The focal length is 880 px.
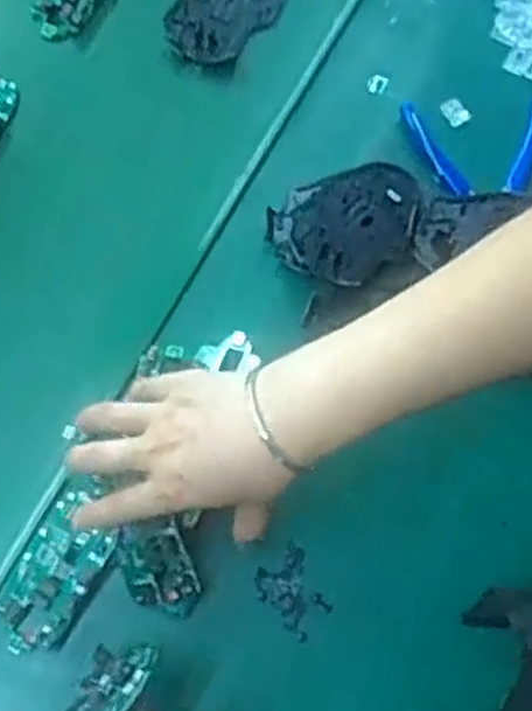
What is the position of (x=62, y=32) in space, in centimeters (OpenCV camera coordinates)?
(-15.6, -24.7, 66.6)

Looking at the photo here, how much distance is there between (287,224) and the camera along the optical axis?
59.7cm

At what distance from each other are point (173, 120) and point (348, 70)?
13.7cm

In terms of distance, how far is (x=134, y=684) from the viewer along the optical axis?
0.444 metres

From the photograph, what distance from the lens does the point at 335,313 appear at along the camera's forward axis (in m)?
0.578

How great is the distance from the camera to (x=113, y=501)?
49.1 cm

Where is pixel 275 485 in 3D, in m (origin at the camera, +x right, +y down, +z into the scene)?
(0.005, 0.069, 0.468)

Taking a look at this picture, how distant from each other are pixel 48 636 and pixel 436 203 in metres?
0.377

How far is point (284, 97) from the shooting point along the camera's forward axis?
65.3 cm

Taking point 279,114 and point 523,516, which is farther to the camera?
point 279,114

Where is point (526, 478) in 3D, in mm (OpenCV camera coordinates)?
(164, 77, 555)

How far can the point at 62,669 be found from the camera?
527mm

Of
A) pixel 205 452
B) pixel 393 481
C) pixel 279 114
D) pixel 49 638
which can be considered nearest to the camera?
pixel 205 452

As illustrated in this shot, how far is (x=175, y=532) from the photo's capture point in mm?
514

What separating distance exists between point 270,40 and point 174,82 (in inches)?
3.30

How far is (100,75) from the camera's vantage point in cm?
65.6

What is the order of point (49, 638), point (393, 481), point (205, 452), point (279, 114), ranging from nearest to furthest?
point (205, 452) < point (49, 638) < point (393, 481) < point (279, 114)

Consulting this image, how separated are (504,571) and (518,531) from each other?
2.9 cm

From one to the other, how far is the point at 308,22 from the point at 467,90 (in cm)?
13.2

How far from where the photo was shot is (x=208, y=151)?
0.659m

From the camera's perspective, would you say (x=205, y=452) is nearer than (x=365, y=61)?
Yes

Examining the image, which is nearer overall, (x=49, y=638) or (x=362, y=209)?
(x=49, y=638)

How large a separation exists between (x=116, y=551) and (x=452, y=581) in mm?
219
